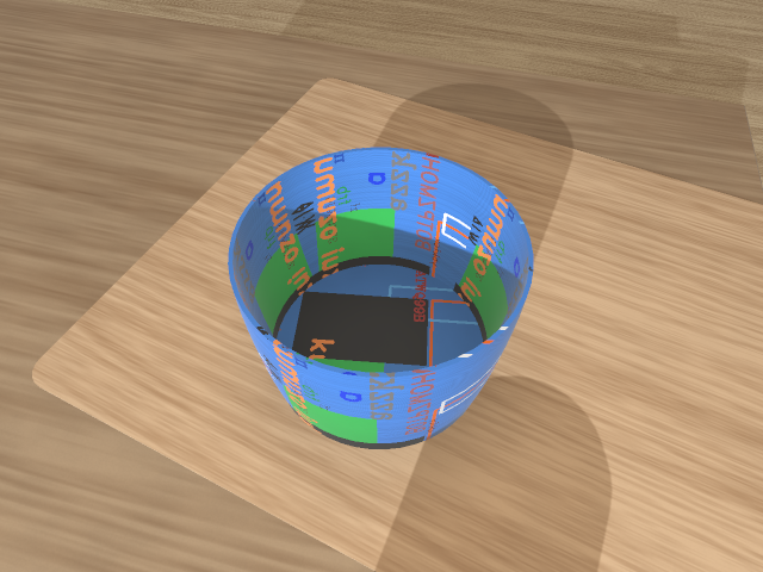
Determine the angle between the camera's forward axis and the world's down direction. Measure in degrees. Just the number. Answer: 38
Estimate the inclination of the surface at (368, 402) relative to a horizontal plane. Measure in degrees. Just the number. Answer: 87
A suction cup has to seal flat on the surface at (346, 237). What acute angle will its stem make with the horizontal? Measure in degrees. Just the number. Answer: 7
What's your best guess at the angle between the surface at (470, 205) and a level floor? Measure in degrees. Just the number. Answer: 88
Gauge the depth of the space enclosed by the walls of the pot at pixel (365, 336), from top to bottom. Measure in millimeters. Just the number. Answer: 74
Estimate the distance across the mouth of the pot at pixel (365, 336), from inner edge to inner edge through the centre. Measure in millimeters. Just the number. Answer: 116
